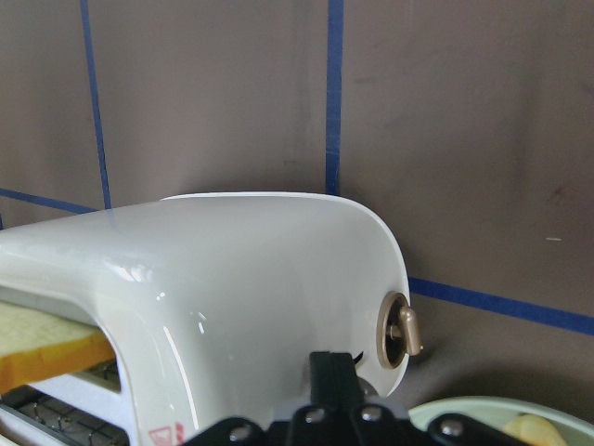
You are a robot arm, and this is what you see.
Operator: how far away is point (x=186, y=207) from the camera in this shot
(Unit: centimeters)
Robot: 23.9 cm
Operator: Compute the depth of the toaster located at (x=251, y=279) in camera coordinates. (Unit: centimeters)
Robot: 16.0 cm
Operator: Tell me the distance between point (x=419, y=151) and point (x=514, y=302). (Unit: centimeters)
Robot: 9.6 cm
Operator: distance from camera to the small knob located at (x=400, y=331)? (Unit: centimeters)
Robot: 22.0 cm
Operator: What depth does the camera see point (x=576, y=370) at? (Unit: centimeters)
Robot: 22.4 cm
Operator: how far away is the small knob located at (x=400, y=331) from the toaster located at (x=251, y=279)
(Unit: centimeters)
Robot: 9.8 cm
